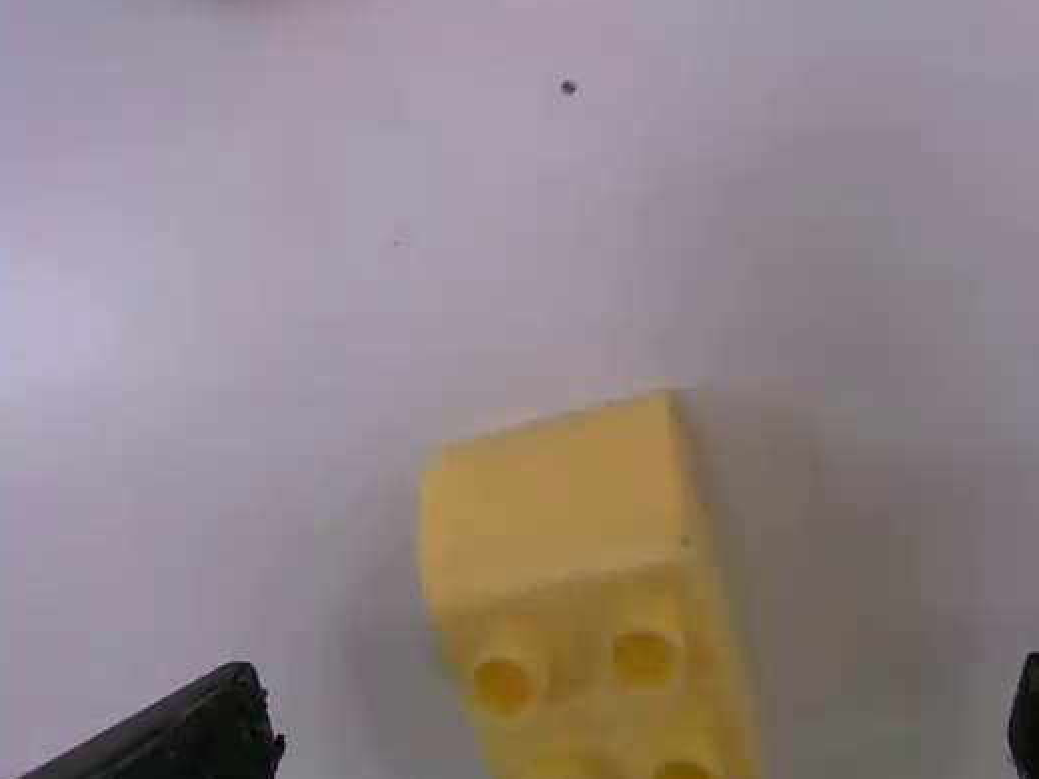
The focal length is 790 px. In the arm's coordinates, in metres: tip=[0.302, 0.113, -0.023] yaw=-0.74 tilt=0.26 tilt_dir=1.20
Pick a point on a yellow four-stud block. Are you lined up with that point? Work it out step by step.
Yellow four-stud block: at (564, 506)
Where the gripper would land: (641, 703)
Error right in the picture ≈ -0.008 m
Error up in the picture ≈ 0.025 m
Picture right, in the arm's axes = (cos(yaw), sin(yaw)) = (cos(-0.74), sin(-0.74)) = (0.738, -0.674)
Picture up, in the arm's axes = (-sin(yaw), cos(yaw)) = (0.674, 0.738)
Move = error right × picture right + error up × picture up = -0.008 × (0.738, -0.674) + 0.025 × (0.674, 0.738) = (0.011, 0.024) m
Goal = tip + move = (0.302, 0.113) + (0.011, 0.024) = (0.313, 0.137) m
Distance to move = √(0.011² + 0.024²) = 0.026 m
Lined up (within 0.02 m)? 0.026 ≥ 0.02, so no
